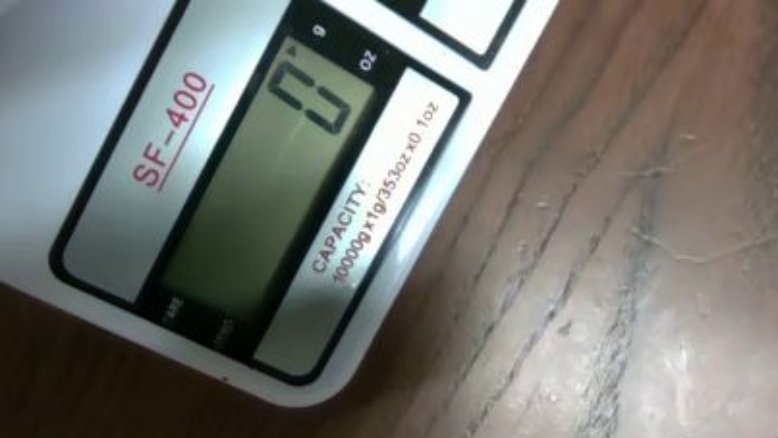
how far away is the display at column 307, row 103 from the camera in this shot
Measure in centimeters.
11.9 cm.

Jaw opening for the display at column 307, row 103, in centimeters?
2.0 cm.

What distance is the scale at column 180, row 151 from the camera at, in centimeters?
11.6 cm.

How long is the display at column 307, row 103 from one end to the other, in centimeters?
5.3 cm.

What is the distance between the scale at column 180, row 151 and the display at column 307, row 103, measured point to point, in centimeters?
2.5 cm.

